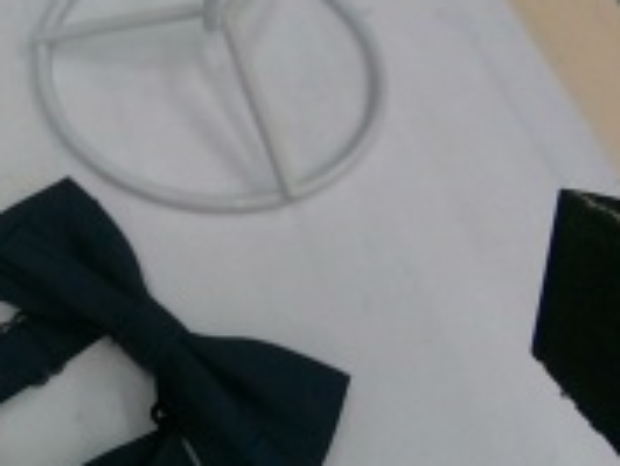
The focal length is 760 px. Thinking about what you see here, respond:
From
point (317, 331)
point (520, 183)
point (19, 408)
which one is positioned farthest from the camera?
point (520, 183)

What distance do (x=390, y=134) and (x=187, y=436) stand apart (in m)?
0.14

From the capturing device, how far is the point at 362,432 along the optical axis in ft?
0.79

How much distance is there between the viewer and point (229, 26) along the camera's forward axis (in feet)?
0.90

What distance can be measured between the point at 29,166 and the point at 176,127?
0.06 meters

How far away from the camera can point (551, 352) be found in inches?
4.17

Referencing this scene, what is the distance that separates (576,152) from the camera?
1.047 feet

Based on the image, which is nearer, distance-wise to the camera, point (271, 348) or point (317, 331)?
point (271, 348)

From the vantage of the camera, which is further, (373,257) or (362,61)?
(362,61)

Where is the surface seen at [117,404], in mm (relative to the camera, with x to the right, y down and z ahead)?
(-57, 51, 223)

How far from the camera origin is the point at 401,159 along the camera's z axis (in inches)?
11.69

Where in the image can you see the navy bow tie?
(141, 376)

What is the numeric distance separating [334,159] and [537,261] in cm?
7.8

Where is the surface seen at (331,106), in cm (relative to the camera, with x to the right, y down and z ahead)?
(0.7, -4.9, 30.2)

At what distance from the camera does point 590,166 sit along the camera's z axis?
317 millimetres

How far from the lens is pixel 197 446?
214 mm

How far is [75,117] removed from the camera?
27.1 cm

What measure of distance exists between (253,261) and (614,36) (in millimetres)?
231
